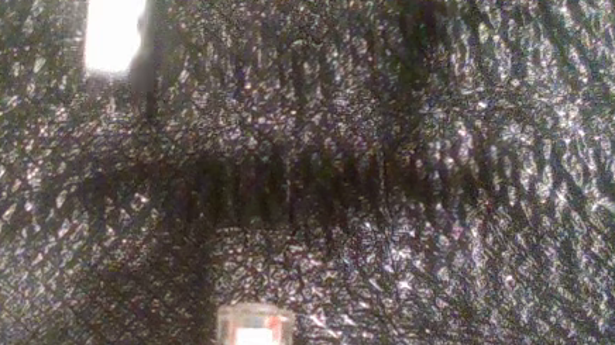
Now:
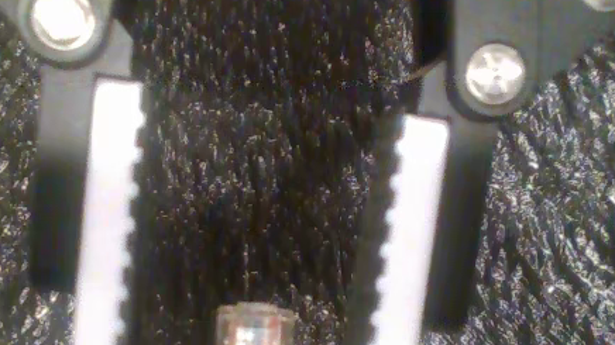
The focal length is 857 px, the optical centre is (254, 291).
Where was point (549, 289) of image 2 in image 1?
[593, 206]
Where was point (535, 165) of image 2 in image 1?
[584, 79]
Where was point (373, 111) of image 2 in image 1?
[422, 17]
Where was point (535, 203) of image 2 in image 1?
[582, 119]
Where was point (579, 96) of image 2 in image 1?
out of view
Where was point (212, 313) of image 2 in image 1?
[252, 222]
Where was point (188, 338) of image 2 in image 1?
[228, 246]
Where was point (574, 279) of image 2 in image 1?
out of view
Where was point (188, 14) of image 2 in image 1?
out of view
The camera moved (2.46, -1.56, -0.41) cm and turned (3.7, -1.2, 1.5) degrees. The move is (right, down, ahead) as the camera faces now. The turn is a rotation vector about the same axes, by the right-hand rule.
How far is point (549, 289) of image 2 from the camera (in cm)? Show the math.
In image 1: (593, 206)
Lens distortion: small
With the camera's turn undone = (593, 206) rotated by (-3.7, 1.2, -1.5) degrees = (611, 252)
Disparity in x = 611 − 549 = 62 px
Pixels from centre = 611 − 254 = 357 px
Depth = (focal length × move right − pixels from centre × move ahead) ÷ disparity = (857 × 2.46 − 357 × (-0.41)) ÷ 62 = (2108.22 − (-146.37)) ÷ 62 = 2254.59 ÷ 62 = 36.4 cm
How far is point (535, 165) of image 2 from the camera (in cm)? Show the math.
In image 1: (584, 79)
Lens distortion: small
With the camera's turn undone = (584, 79) rotated by (-3.7, 1.2, -1.5) degrees = (595, 127)
Disparity in x = 595 − 535 = 60 px
Pixels from centre = 595 − 254 = 341 px
Depth = (focal length × move right − pixels from centre × move ahead) ÷ disparity = (857 × 2.46 − 341 × (-0.41)) ÷ 60 = (2108.22 − (-139.81)) ÷ 60 = 2248.03 ÷ 60 = 37.5 cm
